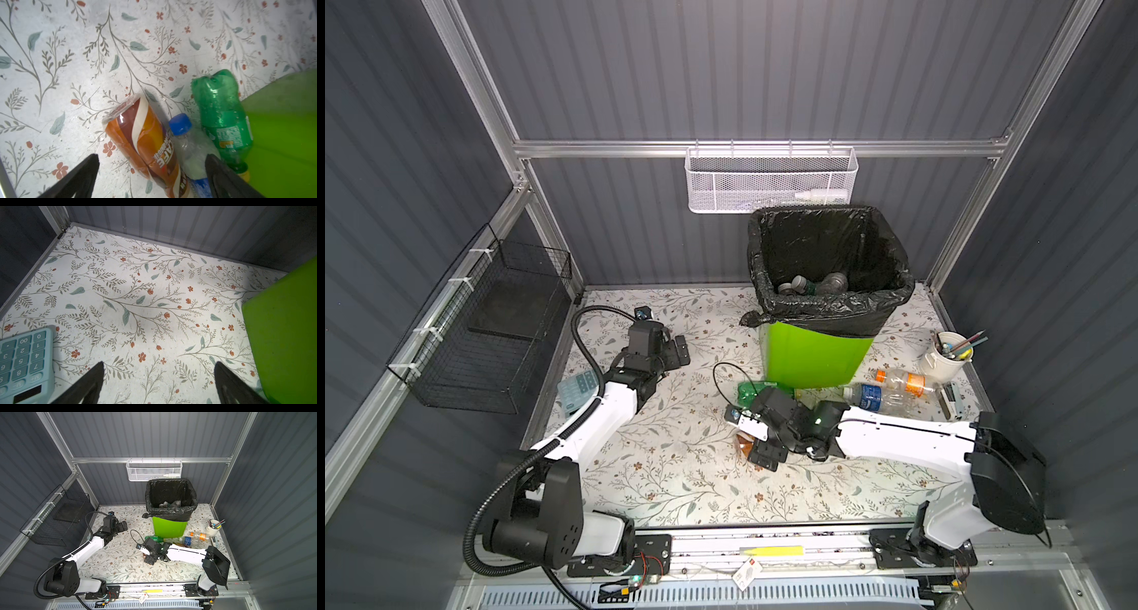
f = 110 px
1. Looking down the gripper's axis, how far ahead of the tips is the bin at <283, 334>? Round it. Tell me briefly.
Looks like 4 inches.
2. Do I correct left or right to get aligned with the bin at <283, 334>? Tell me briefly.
My answer: right.
